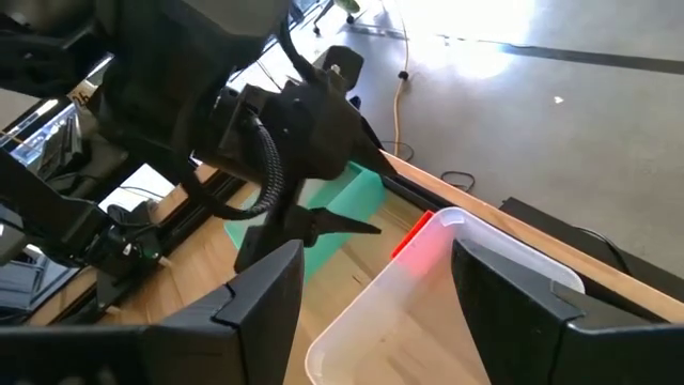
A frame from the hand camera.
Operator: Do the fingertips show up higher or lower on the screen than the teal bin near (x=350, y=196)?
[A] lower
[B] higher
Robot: [A] lower
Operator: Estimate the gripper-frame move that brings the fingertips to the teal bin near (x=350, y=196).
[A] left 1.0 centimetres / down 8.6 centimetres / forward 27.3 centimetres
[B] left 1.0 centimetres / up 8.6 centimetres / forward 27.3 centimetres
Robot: [A] left 1.0 centimetres / down 8.6 centimetres / forward 27.3 centimetres
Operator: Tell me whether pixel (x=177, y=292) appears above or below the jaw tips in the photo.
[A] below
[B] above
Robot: [A] below
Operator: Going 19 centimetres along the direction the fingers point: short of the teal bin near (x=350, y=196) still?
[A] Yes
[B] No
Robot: [A] Yes
